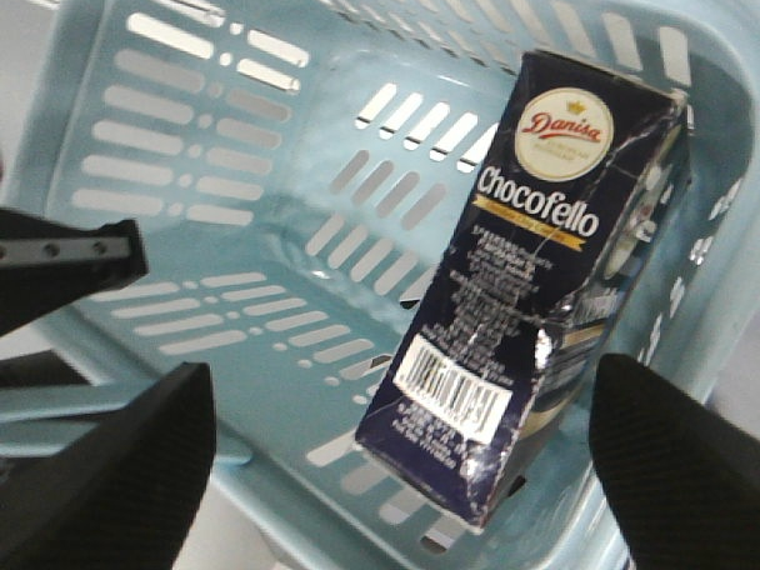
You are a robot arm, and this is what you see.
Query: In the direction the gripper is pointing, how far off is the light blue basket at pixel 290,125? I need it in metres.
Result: About 0.27 m
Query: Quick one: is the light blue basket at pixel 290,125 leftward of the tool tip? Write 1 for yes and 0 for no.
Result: 1
